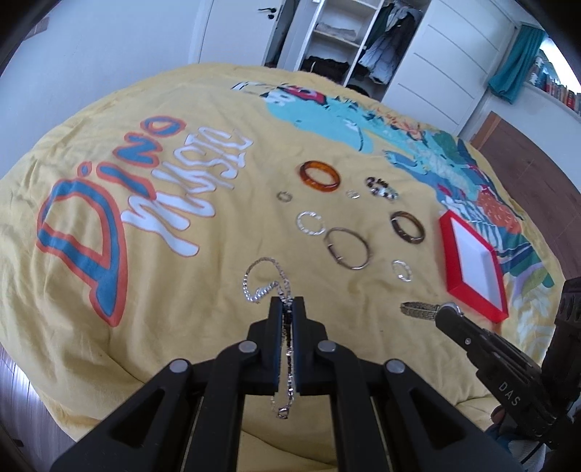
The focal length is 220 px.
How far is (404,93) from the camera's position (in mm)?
1184

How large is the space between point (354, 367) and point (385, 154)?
61.0 cm

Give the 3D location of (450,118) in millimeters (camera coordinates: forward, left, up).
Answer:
(1208, -1307, 1010)

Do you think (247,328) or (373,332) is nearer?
(247,328)

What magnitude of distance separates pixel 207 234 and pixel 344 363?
20.6 centimetres

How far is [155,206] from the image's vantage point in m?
0.230

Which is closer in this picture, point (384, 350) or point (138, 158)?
point (384, 350)

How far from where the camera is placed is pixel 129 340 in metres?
0.146

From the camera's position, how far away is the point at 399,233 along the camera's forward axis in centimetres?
35.6

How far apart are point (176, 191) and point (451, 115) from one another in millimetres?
1967

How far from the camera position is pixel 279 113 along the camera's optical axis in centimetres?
50.8

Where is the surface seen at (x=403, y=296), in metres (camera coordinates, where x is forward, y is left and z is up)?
(0.272, -0.160, -0.072)

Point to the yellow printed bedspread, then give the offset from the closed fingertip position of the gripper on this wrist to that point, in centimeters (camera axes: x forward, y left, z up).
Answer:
(152, 290), offset (4.6, 12.5, -0.7)

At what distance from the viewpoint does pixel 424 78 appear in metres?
1.038

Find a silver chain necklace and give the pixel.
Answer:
(263, 281)

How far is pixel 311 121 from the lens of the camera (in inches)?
20.88

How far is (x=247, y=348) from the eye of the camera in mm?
73

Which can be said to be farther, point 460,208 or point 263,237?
point 460,208

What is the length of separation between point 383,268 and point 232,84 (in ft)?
2.423
